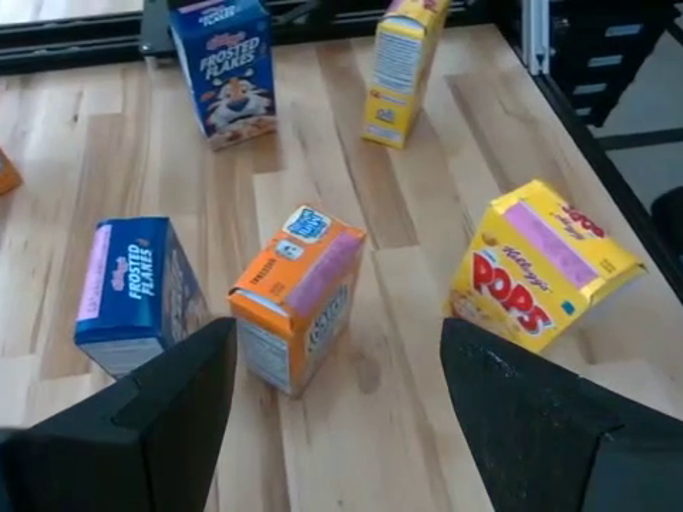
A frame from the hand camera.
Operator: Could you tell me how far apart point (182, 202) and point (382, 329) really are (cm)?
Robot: about 21.2 centimeters
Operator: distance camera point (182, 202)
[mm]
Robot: about 411 millimeters
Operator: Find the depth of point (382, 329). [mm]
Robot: about 353 millimeters
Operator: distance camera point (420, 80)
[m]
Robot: about 0.410 meters
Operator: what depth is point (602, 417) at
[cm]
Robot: about 6.4 centimeters
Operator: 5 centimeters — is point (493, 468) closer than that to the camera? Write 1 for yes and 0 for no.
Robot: 0
